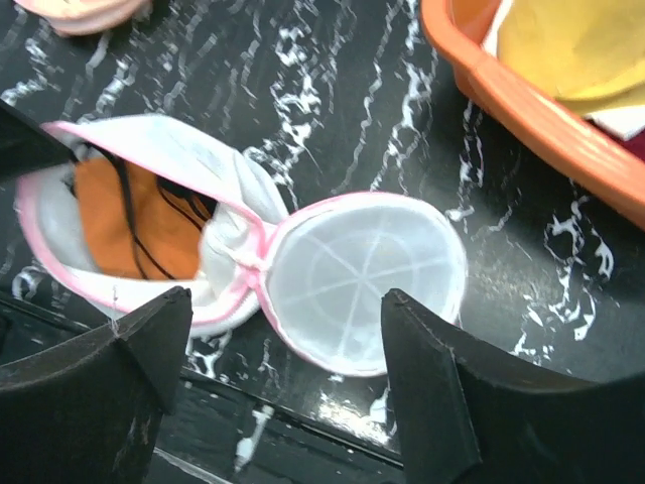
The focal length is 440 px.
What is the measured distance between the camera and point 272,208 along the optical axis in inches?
13.49

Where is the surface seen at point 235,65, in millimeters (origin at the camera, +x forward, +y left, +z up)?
(445, 90, 181)

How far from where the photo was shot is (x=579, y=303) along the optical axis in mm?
343

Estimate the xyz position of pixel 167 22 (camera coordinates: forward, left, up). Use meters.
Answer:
(0.473, 0.170, 0.241)

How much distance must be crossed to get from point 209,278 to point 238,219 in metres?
0.058

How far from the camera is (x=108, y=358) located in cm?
8.5

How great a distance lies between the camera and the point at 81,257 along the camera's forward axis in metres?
0.324

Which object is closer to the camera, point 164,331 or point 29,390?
point 29,390

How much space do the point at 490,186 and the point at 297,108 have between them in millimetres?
191

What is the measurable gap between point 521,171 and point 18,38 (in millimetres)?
580

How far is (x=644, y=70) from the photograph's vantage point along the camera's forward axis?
0.306 m

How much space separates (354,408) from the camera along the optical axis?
1.167ft

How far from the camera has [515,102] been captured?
0.273 m

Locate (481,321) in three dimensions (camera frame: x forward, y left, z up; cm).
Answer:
(35.3, -12.7, -6.3)

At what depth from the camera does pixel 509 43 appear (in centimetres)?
35.3

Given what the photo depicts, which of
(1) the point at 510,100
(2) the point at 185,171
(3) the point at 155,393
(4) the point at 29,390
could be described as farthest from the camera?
(2) the point at 185,171

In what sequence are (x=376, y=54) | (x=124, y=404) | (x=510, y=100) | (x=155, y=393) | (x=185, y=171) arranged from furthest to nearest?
(x=376, y=54), (x=185, y=171), (x=510, y=100), (x=155, y=393), (x=124, y=404)

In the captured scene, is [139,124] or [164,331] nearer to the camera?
[164,331]

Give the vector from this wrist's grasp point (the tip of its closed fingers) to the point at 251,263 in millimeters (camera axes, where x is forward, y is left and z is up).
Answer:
(169, 39, 3)

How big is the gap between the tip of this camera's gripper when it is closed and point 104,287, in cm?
22.7

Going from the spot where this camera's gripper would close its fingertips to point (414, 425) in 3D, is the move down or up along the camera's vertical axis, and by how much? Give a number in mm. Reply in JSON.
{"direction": "down", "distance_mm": 26}

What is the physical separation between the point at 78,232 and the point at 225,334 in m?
0.148

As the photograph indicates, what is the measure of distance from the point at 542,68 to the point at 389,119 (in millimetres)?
127

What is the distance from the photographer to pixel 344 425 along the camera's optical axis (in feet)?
1.165

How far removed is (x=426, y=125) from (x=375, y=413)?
0.252m

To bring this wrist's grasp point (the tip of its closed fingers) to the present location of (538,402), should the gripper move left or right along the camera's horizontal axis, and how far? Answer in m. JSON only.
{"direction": "right", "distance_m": 0.039}

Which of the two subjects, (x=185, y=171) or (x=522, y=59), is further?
(x=522, y=59)
